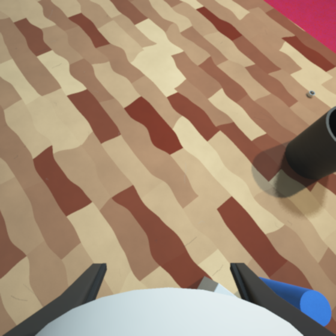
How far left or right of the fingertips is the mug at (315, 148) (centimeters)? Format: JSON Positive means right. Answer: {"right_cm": 17.6}
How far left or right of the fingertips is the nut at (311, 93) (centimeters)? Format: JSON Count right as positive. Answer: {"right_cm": 23.5}
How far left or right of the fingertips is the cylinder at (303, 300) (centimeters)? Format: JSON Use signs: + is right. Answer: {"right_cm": 10.1}
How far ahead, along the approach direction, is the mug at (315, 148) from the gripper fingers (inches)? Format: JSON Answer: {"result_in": 6.2}
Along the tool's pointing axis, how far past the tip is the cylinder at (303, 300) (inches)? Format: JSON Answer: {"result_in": 1.4}
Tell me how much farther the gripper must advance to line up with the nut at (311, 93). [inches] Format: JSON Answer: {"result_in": 10.8}
